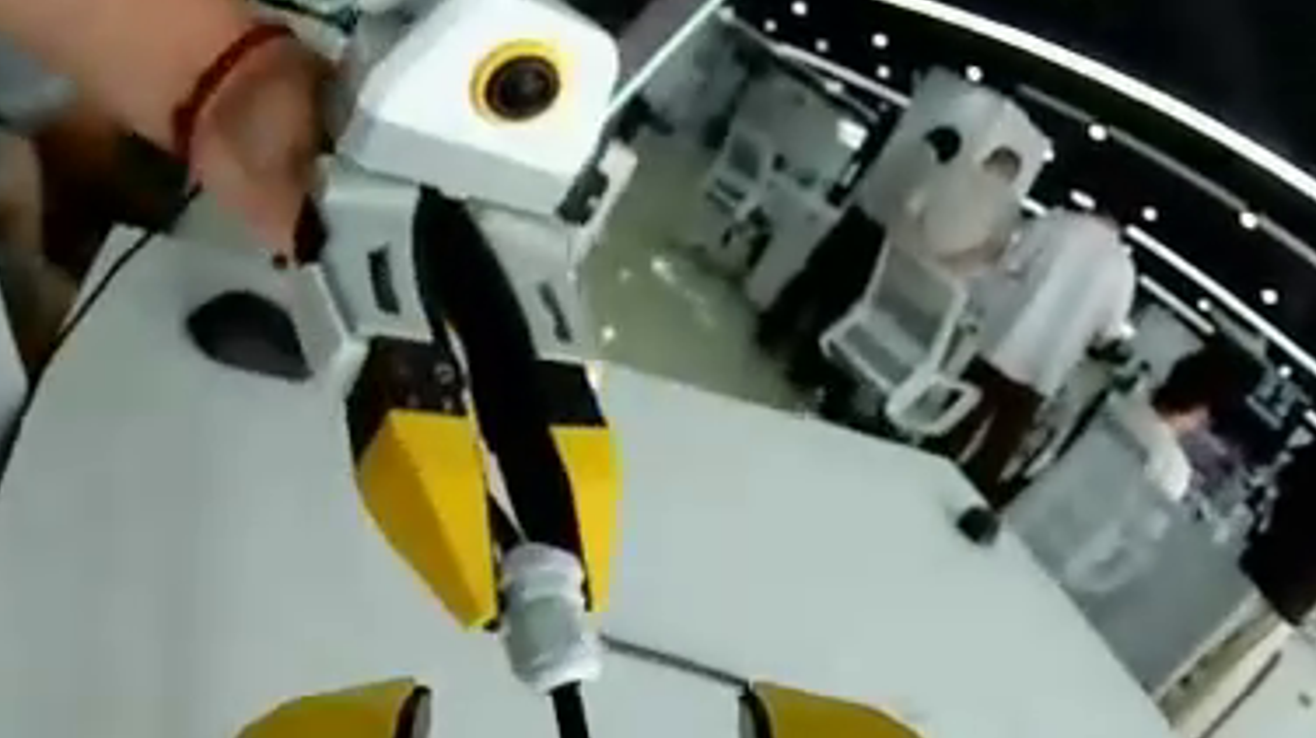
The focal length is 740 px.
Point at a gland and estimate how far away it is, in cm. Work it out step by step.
Location: (547, 624)
Opposite edges: (502, 623), (587, 602)
Apparent size = √((587 − 502)² + (623 − 602)²) = 88 px
Actual size ≈ 1.7 cm
Distance from the camera = focal length × actual size / apparent size = 740 × 1.7 / 88 = 14.3 cm
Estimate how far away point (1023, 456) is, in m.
2.447
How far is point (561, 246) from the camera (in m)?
0.236
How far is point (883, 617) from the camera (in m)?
0.580
